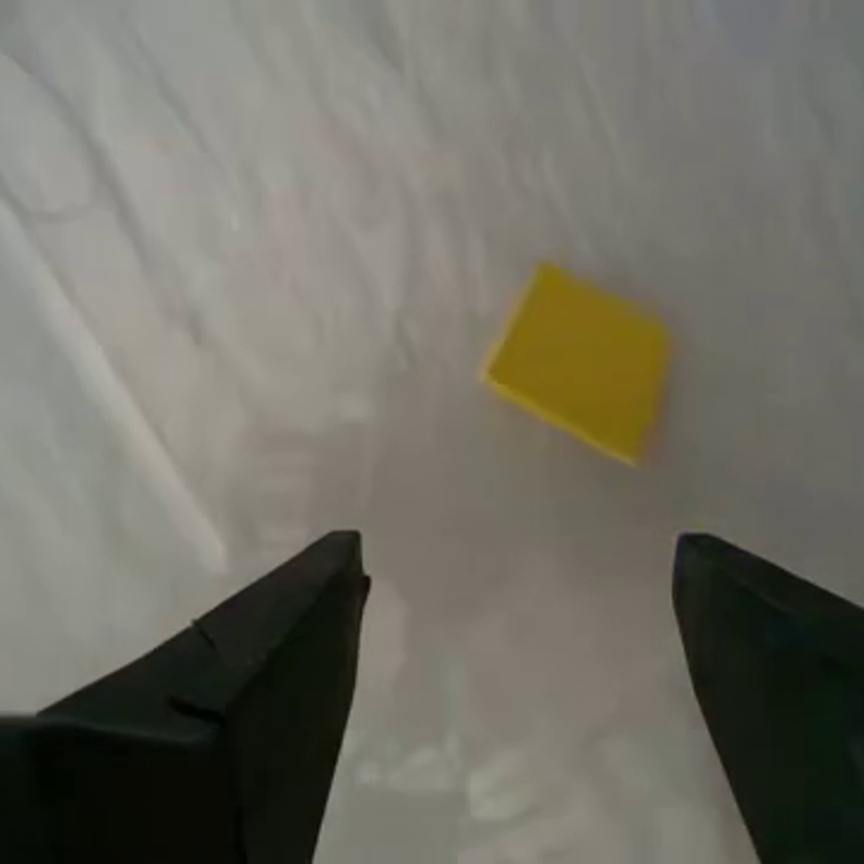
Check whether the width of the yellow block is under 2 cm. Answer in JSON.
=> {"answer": false}
